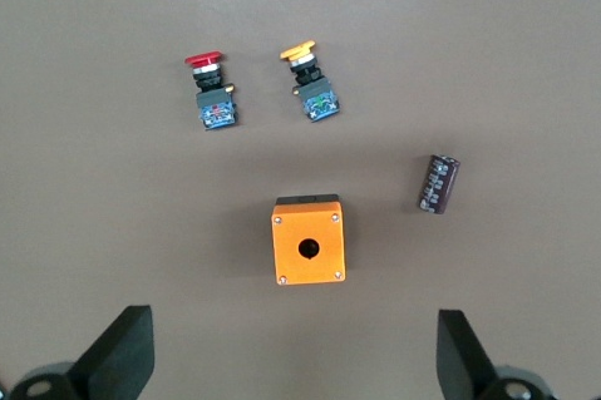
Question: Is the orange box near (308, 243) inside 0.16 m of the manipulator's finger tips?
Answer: No.

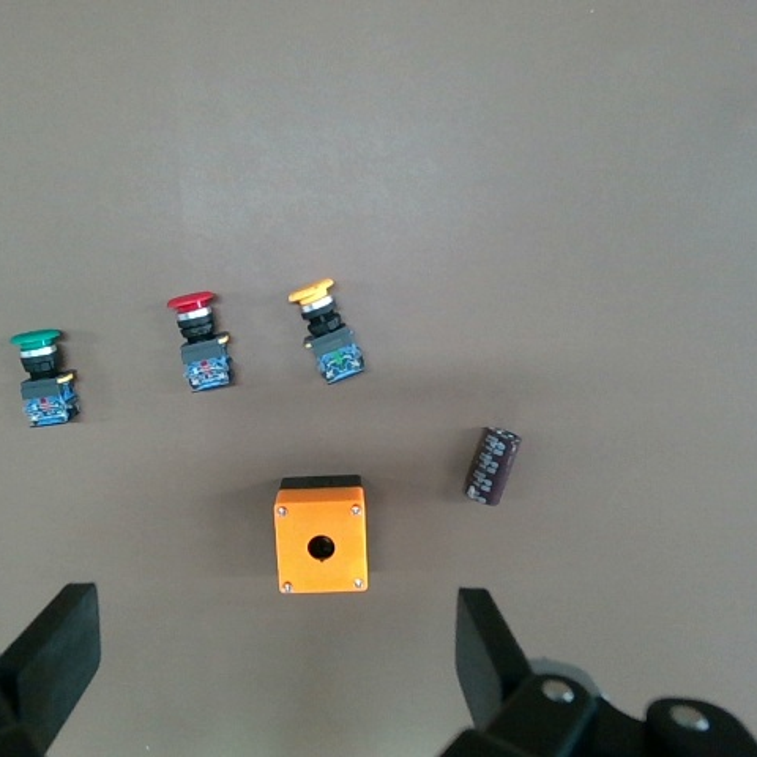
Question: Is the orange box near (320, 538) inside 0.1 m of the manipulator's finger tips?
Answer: No.

